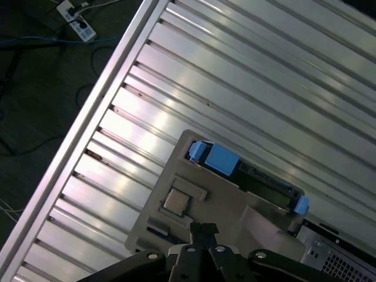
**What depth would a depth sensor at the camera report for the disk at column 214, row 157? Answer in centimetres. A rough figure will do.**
21

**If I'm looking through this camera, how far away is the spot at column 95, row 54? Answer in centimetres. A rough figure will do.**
118

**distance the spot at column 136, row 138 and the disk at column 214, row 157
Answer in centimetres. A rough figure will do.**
19

